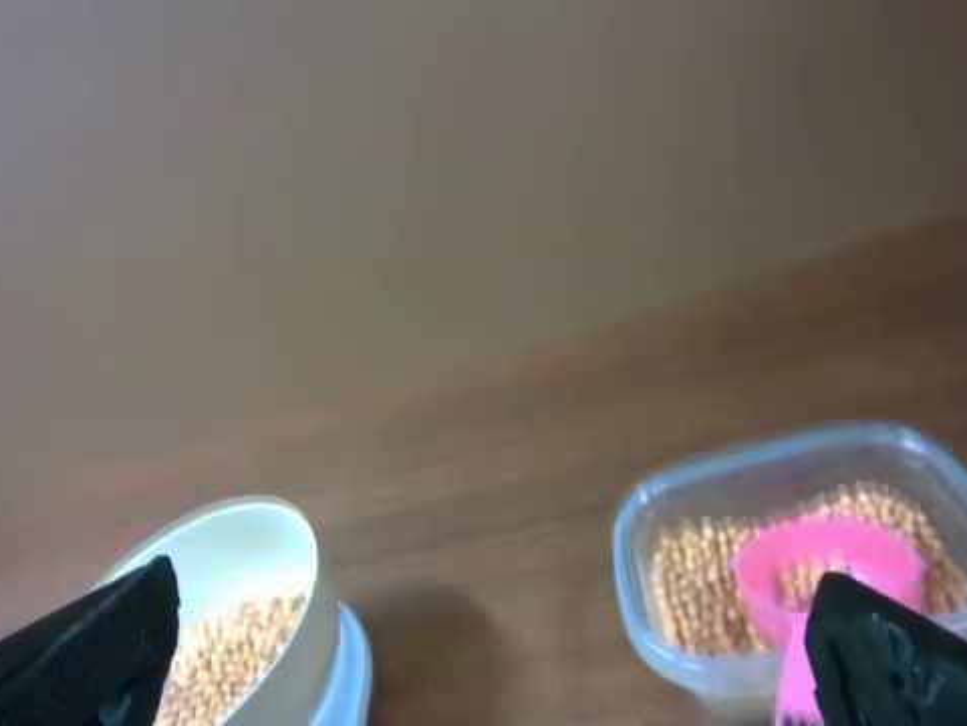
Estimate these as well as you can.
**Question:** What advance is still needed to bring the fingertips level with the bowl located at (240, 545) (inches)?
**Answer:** 10 in

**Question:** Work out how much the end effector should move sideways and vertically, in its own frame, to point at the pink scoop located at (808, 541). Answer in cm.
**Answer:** right 15 cm, down 14 cm

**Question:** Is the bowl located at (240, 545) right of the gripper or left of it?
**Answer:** left

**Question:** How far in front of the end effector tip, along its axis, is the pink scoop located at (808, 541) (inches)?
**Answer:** 7 in

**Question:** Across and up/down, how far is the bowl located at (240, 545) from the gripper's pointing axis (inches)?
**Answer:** left 6 in, down 8 in

